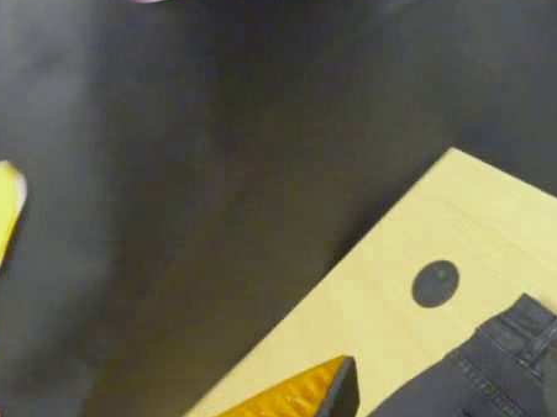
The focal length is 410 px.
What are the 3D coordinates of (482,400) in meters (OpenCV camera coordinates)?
(0.137, 0.169, 0.240)

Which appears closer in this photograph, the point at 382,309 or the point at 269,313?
the point at 382,309

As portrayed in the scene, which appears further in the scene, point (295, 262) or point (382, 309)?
point (295, 262)

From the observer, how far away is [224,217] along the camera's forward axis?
437mm

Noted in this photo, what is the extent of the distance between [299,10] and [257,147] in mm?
164

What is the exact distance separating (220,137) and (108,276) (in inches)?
8.65

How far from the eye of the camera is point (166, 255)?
438mm

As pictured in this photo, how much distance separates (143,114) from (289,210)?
0.666ft

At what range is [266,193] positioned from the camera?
1.438ft

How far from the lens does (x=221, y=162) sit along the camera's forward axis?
1.342ft

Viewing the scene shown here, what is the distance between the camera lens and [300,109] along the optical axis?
0.407 meters

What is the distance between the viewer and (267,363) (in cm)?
49.6

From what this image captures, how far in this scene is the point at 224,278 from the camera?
0.473m

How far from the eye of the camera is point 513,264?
29.4cm

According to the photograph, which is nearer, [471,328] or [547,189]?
[471,328]

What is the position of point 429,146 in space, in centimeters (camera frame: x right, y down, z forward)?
(18.3, -8.9, 46.0)

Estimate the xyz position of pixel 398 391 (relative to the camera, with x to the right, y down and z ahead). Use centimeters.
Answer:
(9.2, 18.7, 31.0)

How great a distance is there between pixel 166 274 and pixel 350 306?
0.711ft

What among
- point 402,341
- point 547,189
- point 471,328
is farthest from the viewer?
point 547,189

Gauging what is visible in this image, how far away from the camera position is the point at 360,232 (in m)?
0.499

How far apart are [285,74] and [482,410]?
1.268 feet

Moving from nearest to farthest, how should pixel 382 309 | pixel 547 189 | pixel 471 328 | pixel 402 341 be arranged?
pixel 471 328
pixel 402 341
pixel 382 309
pixel 547 189

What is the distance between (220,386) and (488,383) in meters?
0.426
